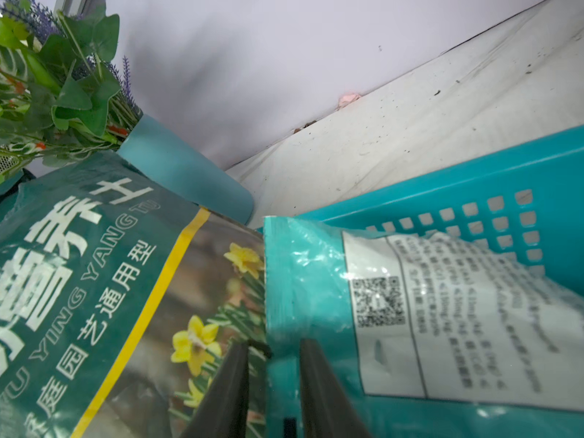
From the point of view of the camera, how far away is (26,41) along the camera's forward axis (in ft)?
0.751

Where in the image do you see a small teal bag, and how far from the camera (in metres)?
(322,287), 0.099 metres

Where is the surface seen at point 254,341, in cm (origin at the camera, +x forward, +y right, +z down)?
(11.7, -1.8, 5.5)

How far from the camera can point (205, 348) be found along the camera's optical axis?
0.113m

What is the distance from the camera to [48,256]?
123mm

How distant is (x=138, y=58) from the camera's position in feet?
1.419

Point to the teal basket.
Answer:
[493, 170]

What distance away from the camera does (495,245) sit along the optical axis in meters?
0.153

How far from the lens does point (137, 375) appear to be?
0.104 meters

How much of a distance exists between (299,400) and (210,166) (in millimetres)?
362

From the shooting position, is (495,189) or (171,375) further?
(495,189)

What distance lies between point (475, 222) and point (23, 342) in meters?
0.241

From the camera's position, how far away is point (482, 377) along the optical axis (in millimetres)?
80

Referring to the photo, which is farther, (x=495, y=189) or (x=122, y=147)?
(x=122, y=147)

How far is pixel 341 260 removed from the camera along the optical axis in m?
0.101

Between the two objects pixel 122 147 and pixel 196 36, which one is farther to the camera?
pixel 196 36

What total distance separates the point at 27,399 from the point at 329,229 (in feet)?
0.471

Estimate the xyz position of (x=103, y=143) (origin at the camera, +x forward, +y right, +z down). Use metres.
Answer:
(0.303, -0.252, -0.093)

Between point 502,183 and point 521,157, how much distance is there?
1.3cm
